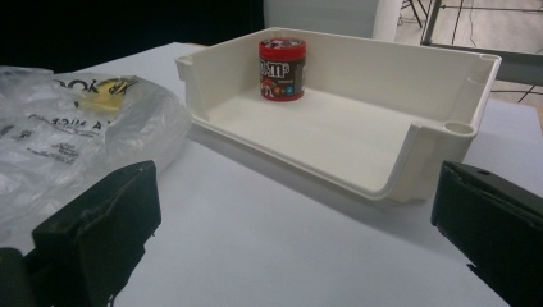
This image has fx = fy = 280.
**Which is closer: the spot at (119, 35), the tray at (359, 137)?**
The tray at (359, 137).

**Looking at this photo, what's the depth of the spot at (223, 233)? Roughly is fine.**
22 centimetres.

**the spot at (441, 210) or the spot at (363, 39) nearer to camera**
The spot at (441, 210).

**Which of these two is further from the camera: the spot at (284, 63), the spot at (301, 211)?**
The spot at (284, 63).

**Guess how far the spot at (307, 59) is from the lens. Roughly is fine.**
41 centimetres.

